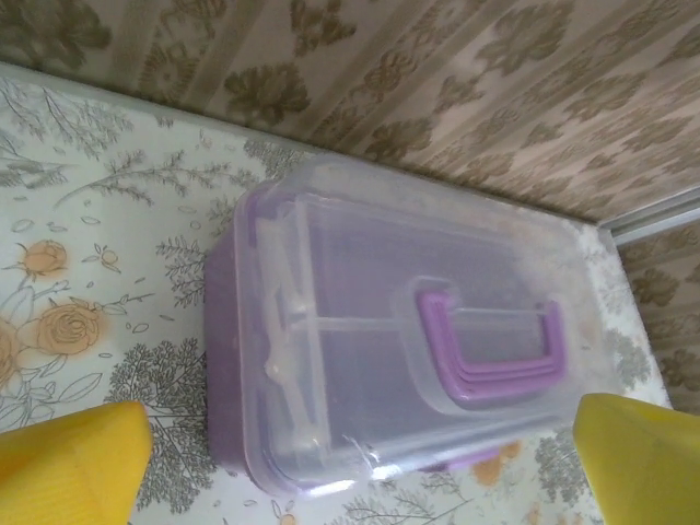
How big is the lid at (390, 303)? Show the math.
Physical size ≈ 14.3 cm
Opposite edges: (360, 163), (426, 468)
Size in pixels = √((426 - 360)² + (468 - 163)²) = 312 px
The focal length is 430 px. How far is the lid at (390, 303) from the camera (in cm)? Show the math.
Depth = focal length · physical size / size in pixels = 430 · 14.3 / 312 = 19.7 cm
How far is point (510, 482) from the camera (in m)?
0.379
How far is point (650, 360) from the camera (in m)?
0.668
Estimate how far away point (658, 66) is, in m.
0.366
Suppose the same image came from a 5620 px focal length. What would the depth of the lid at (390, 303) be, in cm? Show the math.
Depth = focal length · physical size / size in pixels = 5620 · 14.3 / 312 = 257.6 cm
